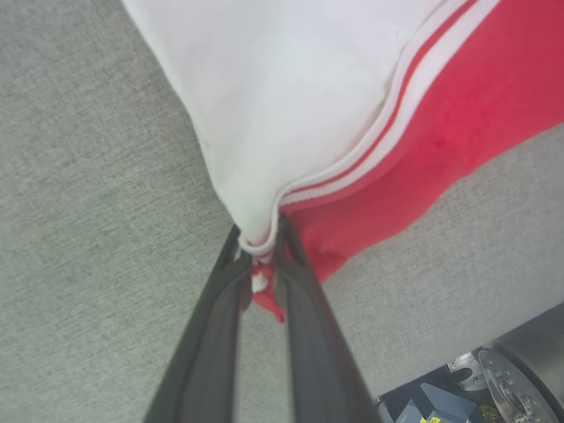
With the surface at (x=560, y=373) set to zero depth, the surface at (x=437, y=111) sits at -8 in.
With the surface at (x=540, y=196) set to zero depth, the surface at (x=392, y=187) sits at -1 in.
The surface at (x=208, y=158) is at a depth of 4 in.
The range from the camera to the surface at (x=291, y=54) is 4 in.
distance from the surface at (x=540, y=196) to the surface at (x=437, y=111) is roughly 3 in
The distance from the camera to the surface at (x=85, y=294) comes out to 5 in.
